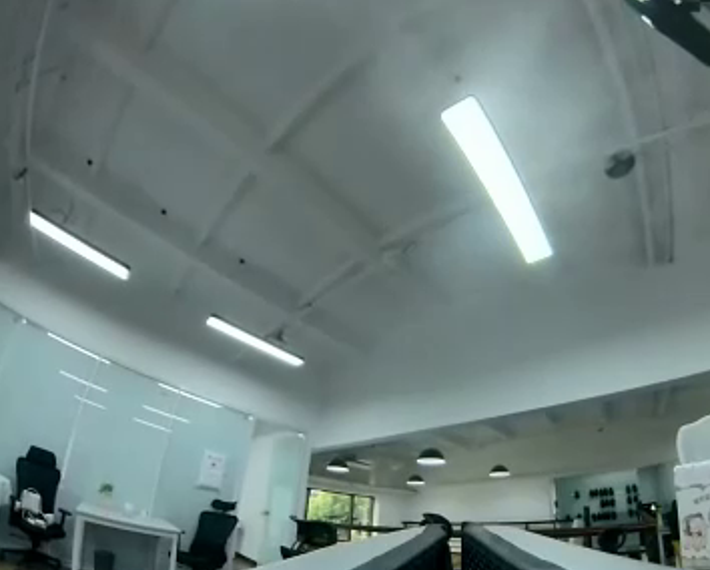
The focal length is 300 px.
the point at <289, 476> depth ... 404.5 centimeters.
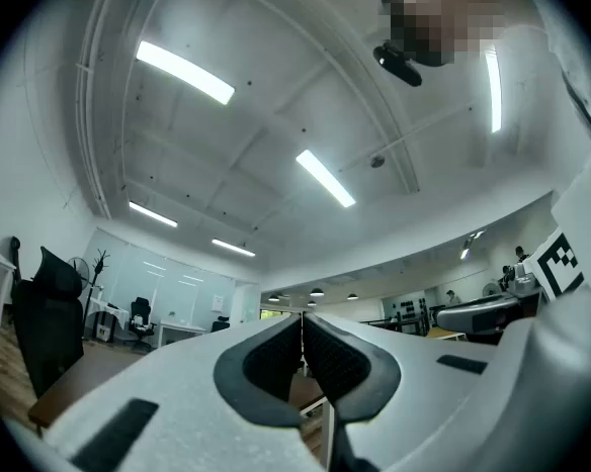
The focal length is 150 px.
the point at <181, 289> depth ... 337.4 centimeters.
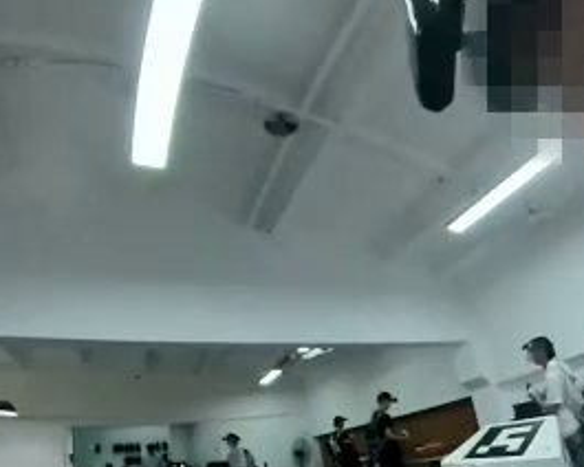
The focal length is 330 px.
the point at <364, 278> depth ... 371.4 centimeters.
